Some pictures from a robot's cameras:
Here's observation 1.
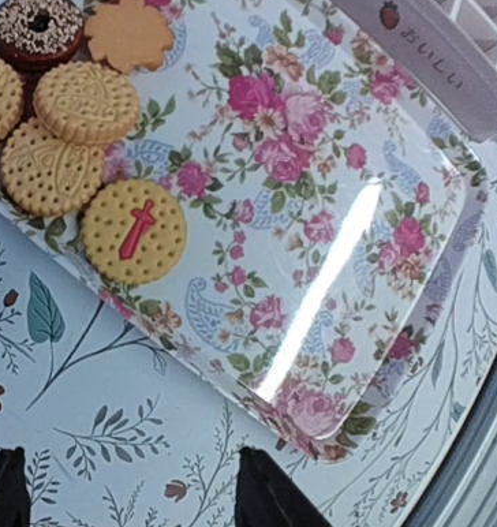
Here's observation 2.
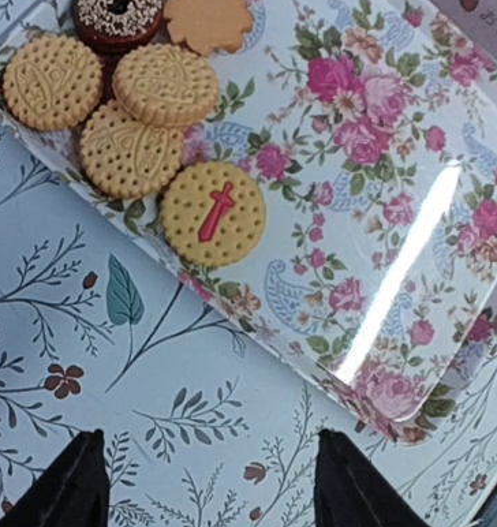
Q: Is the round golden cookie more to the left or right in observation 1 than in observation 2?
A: left
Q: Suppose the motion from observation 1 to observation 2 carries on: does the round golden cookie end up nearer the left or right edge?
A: right
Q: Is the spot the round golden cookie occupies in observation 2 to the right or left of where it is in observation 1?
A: right
